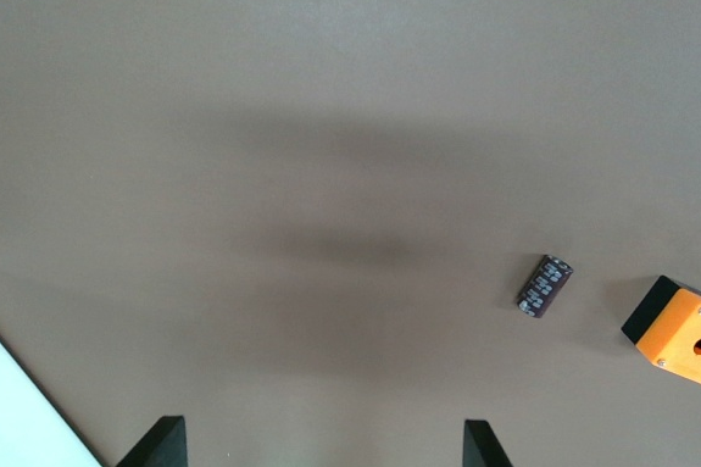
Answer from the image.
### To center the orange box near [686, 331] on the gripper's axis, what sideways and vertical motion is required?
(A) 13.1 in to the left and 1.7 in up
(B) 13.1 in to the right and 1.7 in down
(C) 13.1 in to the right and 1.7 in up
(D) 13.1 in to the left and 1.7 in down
B

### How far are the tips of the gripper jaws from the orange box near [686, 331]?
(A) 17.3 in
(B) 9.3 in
A

